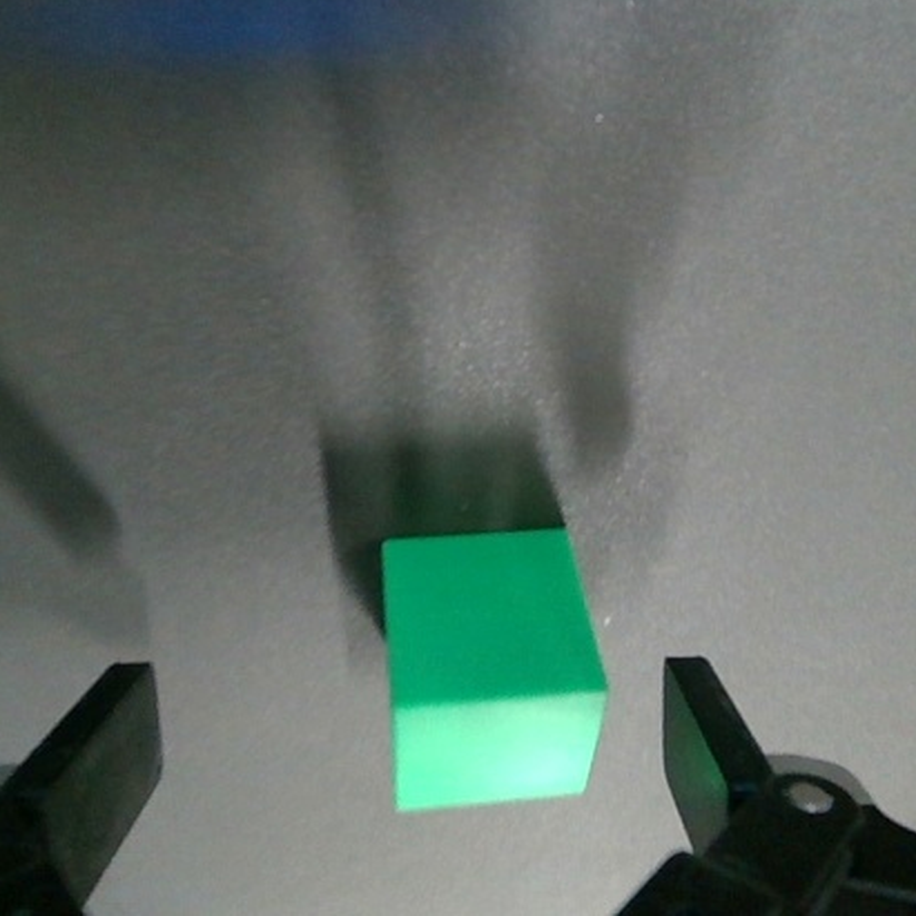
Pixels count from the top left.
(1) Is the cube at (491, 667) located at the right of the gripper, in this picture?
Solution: yes
